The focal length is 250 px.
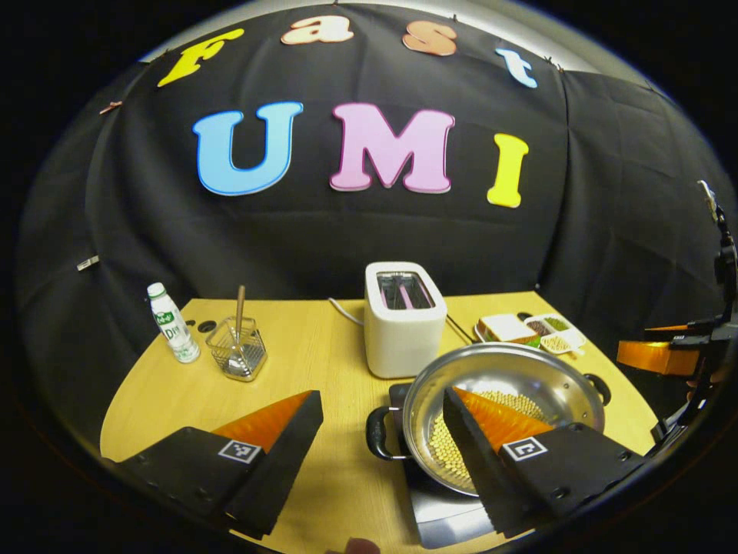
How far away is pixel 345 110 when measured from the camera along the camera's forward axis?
54.1 cm

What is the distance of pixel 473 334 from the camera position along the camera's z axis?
525mm

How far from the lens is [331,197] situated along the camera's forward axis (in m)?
0.67

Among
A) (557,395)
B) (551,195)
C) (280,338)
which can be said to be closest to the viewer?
(557,395)

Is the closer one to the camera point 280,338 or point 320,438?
point 320,438

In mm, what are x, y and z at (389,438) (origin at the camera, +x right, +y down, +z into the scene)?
(25, 270, 293)

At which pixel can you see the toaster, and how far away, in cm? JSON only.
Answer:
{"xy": [402, 317], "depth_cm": 36.1}

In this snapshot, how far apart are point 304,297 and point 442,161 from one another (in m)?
0.66

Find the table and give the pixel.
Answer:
(320,477)

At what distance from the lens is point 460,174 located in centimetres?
67.9

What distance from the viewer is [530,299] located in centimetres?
66.4

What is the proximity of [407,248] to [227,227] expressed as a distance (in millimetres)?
570

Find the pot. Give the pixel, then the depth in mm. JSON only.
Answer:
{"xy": [550, 385], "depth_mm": 266}

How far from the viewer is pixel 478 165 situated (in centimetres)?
66.7

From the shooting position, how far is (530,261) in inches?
35.42

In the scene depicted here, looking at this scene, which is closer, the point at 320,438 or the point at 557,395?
the point at 557,395

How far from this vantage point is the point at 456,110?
1.851ft

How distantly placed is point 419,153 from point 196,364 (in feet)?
2.75

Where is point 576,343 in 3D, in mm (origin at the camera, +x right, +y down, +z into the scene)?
(498, 181, 421)

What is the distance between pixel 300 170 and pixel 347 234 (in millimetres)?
258
